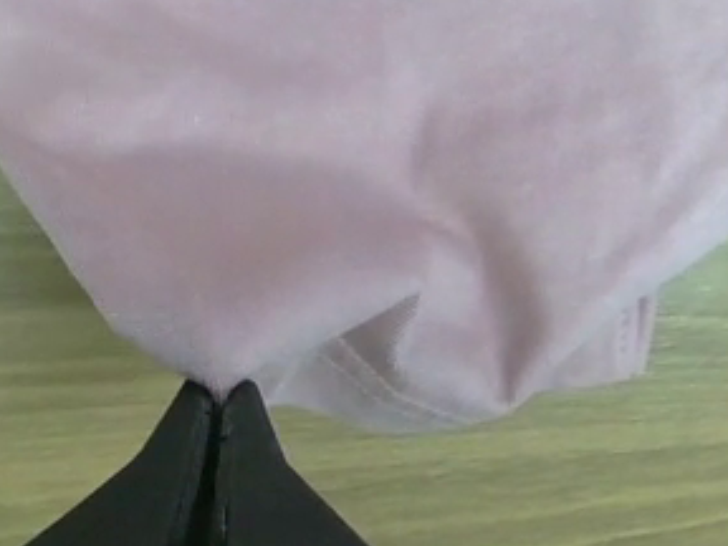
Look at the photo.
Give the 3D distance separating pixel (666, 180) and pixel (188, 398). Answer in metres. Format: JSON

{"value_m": 0.124}

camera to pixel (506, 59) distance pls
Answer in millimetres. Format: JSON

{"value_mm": 204}

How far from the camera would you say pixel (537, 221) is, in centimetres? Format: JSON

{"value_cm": 21.1}

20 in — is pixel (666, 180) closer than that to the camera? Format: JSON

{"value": true}

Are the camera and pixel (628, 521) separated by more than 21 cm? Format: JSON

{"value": true}

